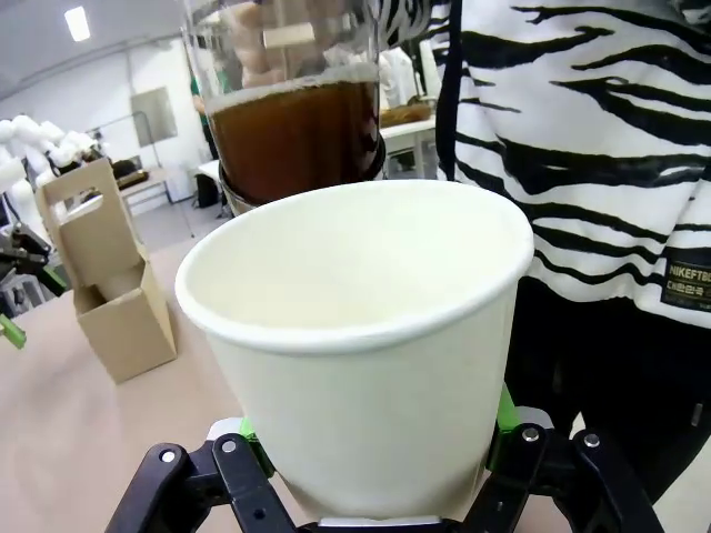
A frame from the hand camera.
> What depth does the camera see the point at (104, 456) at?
Looks like 28.6 cm.
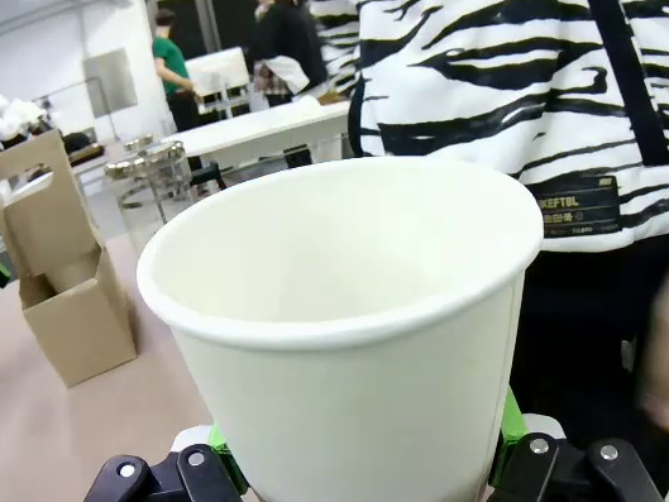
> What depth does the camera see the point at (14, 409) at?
Looks like 35.9 cm.
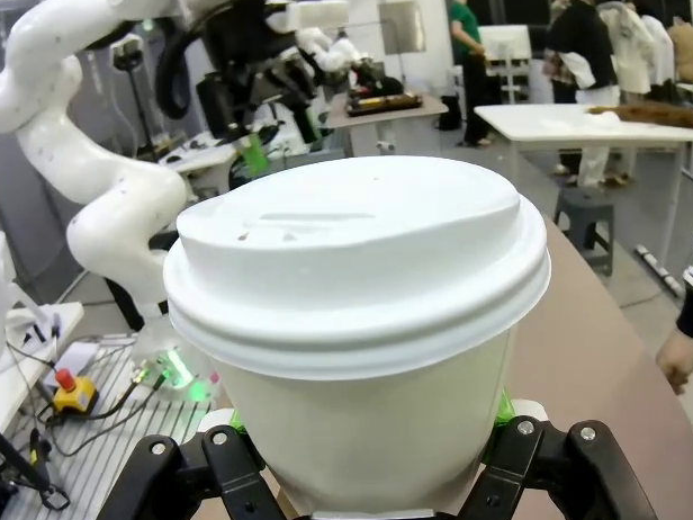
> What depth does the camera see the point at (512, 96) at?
Looks like 444.5 cm.
